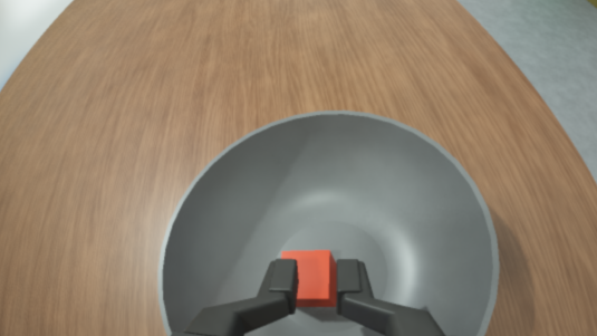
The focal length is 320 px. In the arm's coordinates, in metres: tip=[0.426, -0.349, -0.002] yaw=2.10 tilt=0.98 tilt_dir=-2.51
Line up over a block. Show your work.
Block: pixel (314, 277)
Where the gripper would land, going straight down: (326, 284)
Gap right in the picture ≈ -0.006 m
Gap up in the picture ≈ 0.004 m
Picture right, in the arm's axes = (cos(yaw), sin(yaw)) = (cos(2.10), sin(2.10)) = (-0.505, 0.863)
Picture up, in the arm's axes = (-sin(yaw), cos(yaw)) = (-0.863, -0.505)
Move = gap right * picture right + gap up * picture up = -0.006 * (-0.505, 0.863) + 0.004 * (-0.863, -0.505) = (0.000, -0.007) m
Target = tip + move = (0.426, -0.349) + (0.000, -0.007) = (0.426, -0.356) m
Distance to move = sqrt(0.000^2 + (-0.007)^2) = 0.007 m
Lined up before the move (within 0.02 m)? 0.007 < 0.02, so yes
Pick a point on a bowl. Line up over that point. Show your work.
Bowl: pixel (344, 210)
Where the gripper would land, going straight down: (326, 284)
Gap right in the picture ≈ 0.006 m
Gap up in the picture ≈ 0.051 m
Picture right, in the arm's axes = (cos(yaw), sin(yaw)) = (cos(2.10), sin(2.10)) = (-0.505, 0.863)
Picture up, in the arm's axes = (-sin(yaw), cos(yaw)) = (-0.863, -0.505)
Move = gap right * picture right + gap up * picture up = 0.006 * (-0.505, 0.863) + 0.051 * (-0.863, -0.505) = (-0.047, -0.021) m
Target = tip + move = (0.426, -0.349) + (-0.047, -0.021) = (0.379, -0.370) m
Distance to move = sqrt((-0.047)^2 + (-0.021)^2) = 0.051 m
Lined up before the move (within 0.02 m)? 0.051 >= 0.02, so no
